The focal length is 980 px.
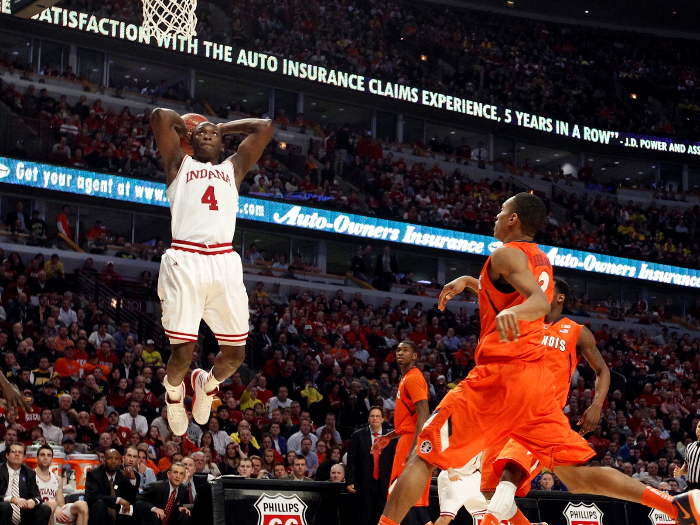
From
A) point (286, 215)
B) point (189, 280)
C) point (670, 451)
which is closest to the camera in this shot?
point (189, 280)

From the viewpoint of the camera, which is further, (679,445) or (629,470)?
(679,445)

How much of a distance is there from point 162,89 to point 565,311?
1390 centimetres

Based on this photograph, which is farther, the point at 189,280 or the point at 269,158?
the point at 269,158

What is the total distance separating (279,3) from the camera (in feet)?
109

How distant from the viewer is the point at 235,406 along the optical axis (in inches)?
656

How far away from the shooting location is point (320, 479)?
42.2ft

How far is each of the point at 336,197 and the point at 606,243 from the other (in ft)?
35.4

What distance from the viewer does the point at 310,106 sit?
33.9 meters

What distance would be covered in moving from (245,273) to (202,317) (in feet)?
60.4

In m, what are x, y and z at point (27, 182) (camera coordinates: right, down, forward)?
(-7.85, -1.96, 23.70)

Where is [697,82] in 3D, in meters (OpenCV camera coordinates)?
(14.69, -7.63, 41.76)

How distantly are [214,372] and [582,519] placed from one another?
6972mm

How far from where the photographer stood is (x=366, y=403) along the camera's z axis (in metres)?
18.6

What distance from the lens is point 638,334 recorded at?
3130cm

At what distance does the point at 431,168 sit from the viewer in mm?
33558

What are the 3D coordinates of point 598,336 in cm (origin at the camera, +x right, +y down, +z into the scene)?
(720, 216, 2873)

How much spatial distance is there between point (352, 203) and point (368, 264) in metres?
2.11

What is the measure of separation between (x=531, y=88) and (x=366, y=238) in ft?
38.9

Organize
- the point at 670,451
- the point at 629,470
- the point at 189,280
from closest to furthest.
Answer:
1. the point at 189,280
2. the point at 629,470
3. the point at 670,451

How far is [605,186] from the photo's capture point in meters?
37.5

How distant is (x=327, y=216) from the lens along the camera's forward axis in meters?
28.4

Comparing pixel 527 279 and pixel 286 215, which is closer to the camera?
pixel 527 279
